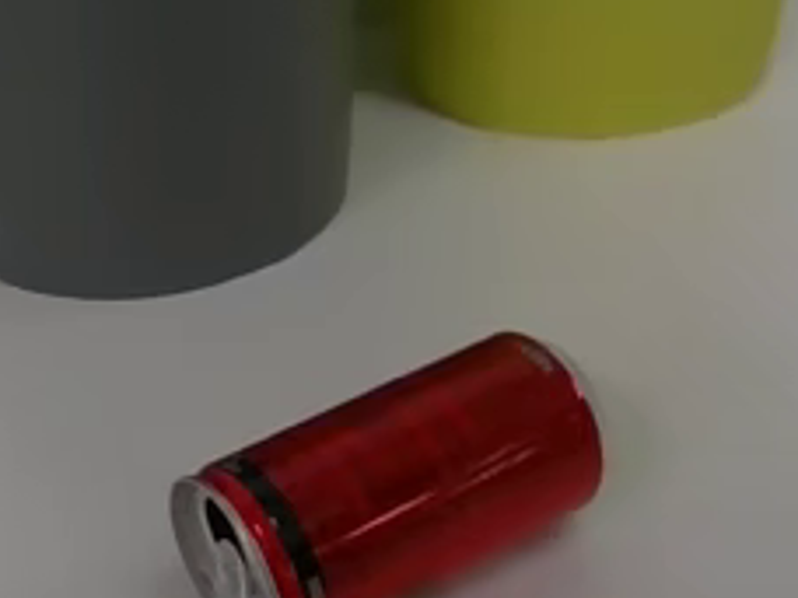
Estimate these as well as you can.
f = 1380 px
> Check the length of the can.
108 millimeters.
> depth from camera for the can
326 millimeters.
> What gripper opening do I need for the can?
51 millimeters.
